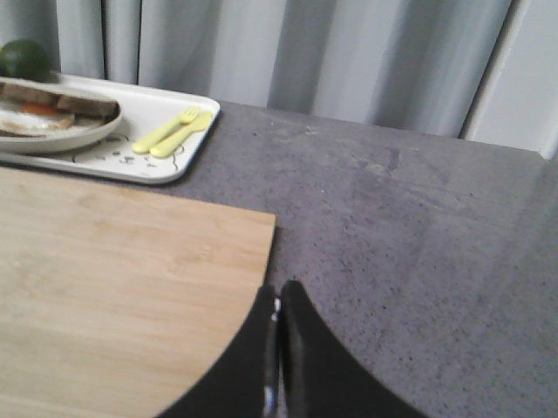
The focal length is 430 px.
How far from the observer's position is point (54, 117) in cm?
48.5

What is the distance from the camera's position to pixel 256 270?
0.343 metres

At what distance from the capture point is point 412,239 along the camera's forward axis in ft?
1.430

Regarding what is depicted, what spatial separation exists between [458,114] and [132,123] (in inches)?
19.71

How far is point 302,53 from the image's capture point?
0.685m

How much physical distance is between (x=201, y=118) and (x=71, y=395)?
42.9cm

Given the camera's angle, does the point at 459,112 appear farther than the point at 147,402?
Yes

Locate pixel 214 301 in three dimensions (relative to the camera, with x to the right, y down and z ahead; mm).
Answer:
(-44, 74, 307)

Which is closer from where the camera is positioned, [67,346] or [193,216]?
[67,346]

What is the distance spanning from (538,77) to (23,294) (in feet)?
2.291

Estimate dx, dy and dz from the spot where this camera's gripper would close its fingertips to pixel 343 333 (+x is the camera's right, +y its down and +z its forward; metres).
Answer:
(0.047, 0.068, 0.203)

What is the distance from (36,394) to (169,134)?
369mm

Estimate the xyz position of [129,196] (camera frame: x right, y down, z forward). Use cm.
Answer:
(-13.8, -0.2, 40.4)

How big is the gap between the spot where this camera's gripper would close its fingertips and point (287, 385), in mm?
26

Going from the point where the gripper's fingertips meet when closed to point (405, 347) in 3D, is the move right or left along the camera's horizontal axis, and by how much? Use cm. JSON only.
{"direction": "right", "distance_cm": 9.2}

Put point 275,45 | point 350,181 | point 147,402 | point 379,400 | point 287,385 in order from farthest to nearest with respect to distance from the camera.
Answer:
point 275,45 > point 350,181 > point 147,402 > point 287,385 > point 379,400

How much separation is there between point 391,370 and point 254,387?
0.853 feet

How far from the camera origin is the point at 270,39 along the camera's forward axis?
0.665 metres

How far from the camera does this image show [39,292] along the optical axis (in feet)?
0.967

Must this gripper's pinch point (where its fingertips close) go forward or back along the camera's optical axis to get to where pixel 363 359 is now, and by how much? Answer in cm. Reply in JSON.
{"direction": "forward", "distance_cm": 18.6}

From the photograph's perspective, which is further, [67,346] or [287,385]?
[67,346]

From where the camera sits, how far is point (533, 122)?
2.206ft

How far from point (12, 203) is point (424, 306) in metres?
0.359

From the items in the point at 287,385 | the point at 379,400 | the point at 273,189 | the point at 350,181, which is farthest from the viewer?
the point at 350,181

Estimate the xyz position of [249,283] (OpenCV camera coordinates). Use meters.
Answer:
(-0.020, 0.065, 0.328)

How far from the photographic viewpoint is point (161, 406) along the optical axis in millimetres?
239

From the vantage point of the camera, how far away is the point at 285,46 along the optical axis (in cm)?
67.1
